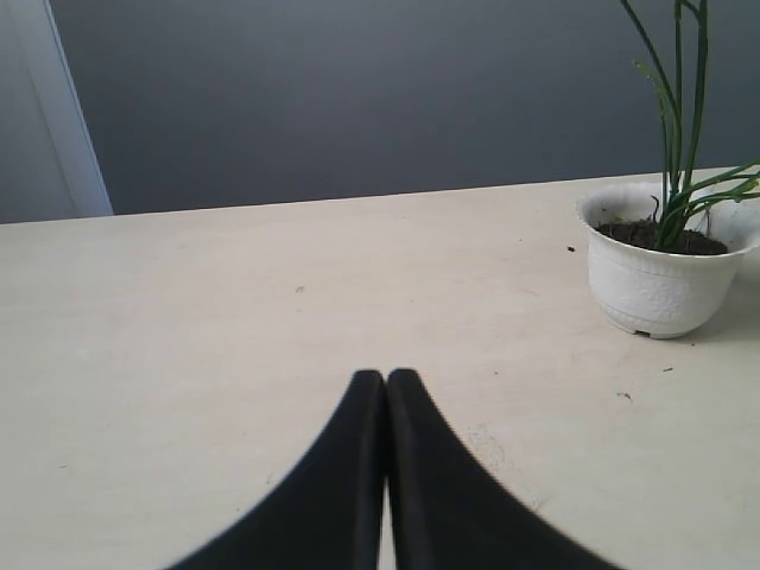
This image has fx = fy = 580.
For the fingers to line up with the pot near (x=662, y=282), the hand should shift 8 inches right.
Projected onto the approach axis, the distance from the fingertips to the pot near (x=662, y=282) comes to 11 inches.
